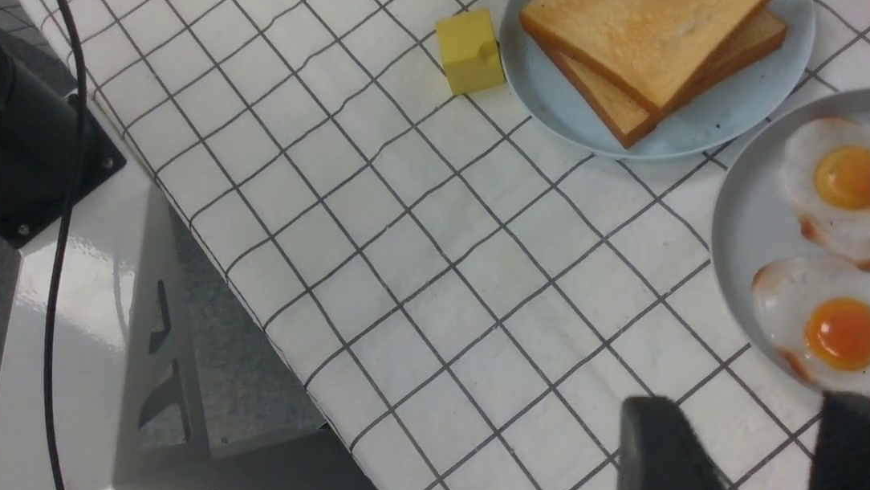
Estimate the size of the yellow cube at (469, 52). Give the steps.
Real span ≈ 4.8 cm
Opposite edges: (460, 13), (478, 89)
Span in pixels = √((478 - 460)² + (89 - 13)²) = 78 px
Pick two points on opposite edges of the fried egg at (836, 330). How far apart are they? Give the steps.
Real span ≈ 6.7 cm
Opposite edges: (813, 384), (863, 271)
Span in pixels = √((863 - 813)² + (384 - 271)²) = 124 px
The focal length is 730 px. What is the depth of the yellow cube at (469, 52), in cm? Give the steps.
Distance from the camera = focal length · real span / span in pixels = 730 · 4.8 / 78 = 44.9 cm
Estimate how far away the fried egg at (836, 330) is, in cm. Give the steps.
Distance from the camera = focal length · real span / span in pixels = 730 · 6.7 / 124 = 39.4 cm
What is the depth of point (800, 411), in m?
0.377
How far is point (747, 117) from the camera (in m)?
0.431
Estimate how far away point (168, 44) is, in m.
0.553
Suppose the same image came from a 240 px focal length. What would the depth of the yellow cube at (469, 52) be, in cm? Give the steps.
Distance from the camera = focal length · real span / span in pixels = 240 · 4.8 / 78 = 14.8 cm
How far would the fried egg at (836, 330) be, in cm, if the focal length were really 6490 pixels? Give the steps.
Distance from the camera = focal length · real span / span in pixels = 6490 · 6.7 / 124 = 350.7 cm
